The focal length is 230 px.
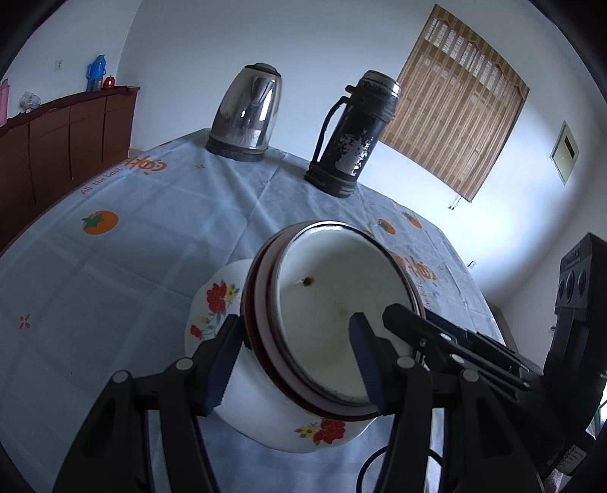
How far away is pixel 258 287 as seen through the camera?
0.102 meters

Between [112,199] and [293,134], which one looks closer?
[112,199]

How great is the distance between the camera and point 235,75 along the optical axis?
1339 mm

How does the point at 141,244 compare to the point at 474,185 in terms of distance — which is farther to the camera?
the point at 474,185

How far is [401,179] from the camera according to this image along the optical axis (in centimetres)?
172.8

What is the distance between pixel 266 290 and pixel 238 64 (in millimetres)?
1965

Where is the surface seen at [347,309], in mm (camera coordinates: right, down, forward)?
(38, 37, 167)

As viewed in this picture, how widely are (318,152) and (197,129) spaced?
166.5cm

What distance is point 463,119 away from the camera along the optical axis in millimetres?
1292

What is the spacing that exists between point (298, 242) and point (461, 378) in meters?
0.109

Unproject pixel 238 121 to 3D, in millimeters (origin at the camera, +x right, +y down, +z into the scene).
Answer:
(-135, -321, 461)

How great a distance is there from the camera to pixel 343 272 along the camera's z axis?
0.166 meters

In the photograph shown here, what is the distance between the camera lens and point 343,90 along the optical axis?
4.429ft

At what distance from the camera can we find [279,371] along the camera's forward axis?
0.086 meters

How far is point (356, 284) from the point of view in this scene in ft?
0.549

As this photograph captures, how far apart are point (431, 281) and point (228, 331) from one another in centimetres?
46.6

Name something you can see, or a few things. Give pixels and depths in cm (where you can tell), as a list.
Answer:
- white enamel bowl (330, 296): 16.7 cm
- brown sideboard (57, 144)
- worn black flask (357, 137): 45.8 cm
- steel kettle (247, 114): 45.1 cm

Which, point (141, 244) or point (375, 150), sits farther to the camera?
point (375, 150)
